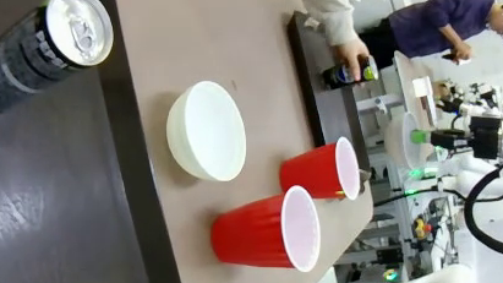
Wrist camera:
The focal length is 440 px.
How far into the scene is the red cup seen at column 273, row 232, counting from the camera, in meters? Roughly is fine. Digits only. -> 0.46
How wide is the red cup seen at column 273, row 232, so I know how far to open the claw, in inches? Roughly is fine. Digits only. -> 3
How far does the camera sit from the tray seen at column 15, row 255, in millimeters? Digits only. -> 299
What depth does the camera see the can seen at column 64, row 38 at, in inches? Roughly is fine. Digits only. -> 9
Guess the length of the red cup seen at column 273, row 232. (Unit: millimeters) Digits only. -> 129
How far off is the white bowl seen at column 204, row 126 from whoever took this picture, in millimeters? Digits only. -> 473
